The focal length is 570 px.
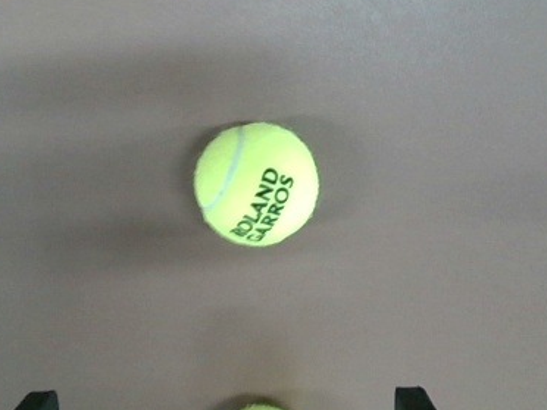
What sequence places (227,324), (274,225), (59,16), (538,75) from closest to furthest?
1. (274,225)
2. (59,16)
3. (538,75)
4. (227,324)

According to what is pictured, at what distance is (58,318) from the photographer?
0.371 metres

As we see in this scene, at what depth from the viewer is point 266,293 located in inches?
14.69

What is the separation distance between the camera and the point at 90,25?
322mm

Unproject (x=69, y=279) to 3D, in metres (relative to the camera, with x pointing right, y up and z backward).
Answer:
(-0.131, -0.048, -0.364)

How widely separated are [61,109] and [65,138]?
18mm

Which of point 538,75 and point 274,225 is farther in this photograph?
point 538,75

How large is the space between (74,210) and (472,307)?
0.266 m

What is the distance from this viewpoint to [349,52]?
13.11 inches

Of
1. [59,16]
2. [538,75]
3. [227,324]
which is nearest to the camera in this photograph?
[59,16]

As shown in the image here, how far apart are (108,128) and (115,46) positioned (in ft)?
0.159

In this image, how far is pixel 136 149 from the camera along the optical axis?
34.3 centimetres

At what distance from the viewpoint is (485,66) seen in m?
0.339

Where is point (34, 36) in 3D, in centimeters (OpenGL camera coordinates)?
(-13.8, 9.8, -32.2)

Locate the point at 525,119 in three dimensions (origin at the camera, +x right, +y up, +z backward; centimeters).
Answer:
(15.4, 5.2, -34.8)

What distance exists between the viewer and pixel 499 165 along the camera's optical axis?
35.6 cm

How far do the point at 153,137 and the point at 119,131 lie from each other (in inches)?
0.80

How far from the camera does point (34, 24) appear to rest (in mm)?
321

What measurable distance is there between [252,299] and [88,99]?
0.530 feet

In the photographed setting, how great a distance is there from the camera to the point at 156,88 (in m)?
0.334

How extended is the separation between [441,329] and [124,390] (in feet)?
0.718

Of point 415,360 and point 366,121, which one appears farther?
point 415,360

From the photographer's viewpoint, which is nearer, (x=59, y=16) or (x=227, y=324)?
(x=59, y=16)
